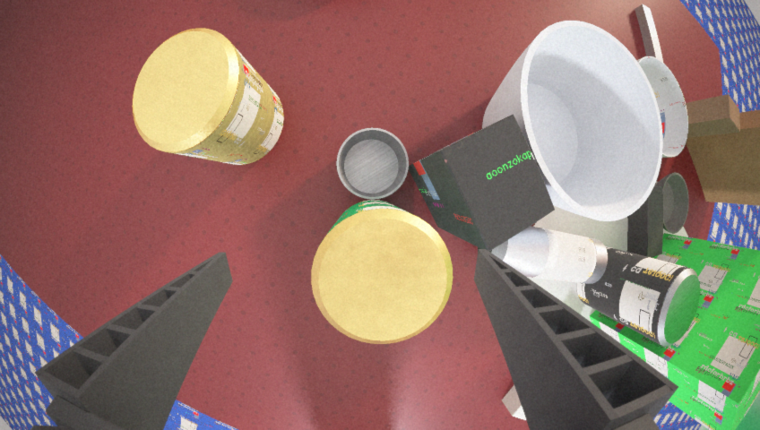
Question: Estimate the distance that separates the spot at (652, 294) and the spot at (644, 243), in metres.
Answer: 0.112 m

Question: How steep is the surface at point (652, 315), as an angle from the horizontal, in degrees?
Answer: 90°

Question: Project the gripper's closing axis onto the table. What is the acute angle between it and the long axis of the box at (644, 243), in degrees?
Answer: 84°

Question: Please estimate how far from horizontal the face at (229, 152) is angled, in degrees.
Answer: 90°

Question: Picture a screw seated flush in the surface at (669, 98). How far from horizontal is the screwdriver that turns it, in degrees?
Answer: 12°

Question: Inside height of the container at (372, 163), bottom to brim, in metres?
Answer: 0.028 m

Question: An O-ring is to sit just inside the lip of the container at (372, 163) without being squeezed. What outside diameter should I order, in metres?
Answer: 0.048 m

